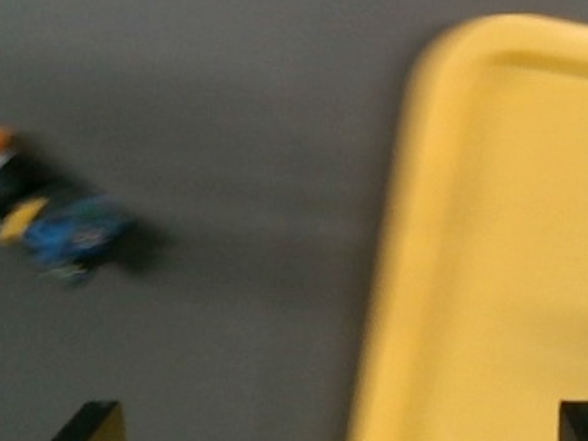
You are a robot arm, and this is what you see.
Between the point at column 203, row 298 and the point at column 440, row 46, the one closer to the camera is the point at column 440, row 46.
The picture puts the mat @ column 199, row 375 at a depth of 15.5 in.
The camera sees the point at column 52, row 245 at a depth of 13.5 in.
From where the picture was taken, the point at column 289, row 228 is about 14.1 in away.
As the crow flies, the point at column 52, row 245 to the point at column 289, row 228 is 4.2 in.
The range from the camera to the point at column 575, row 0 is 11.8 in.
Measured from the camera, the point at column 251, row 329 is 15.0 in away.
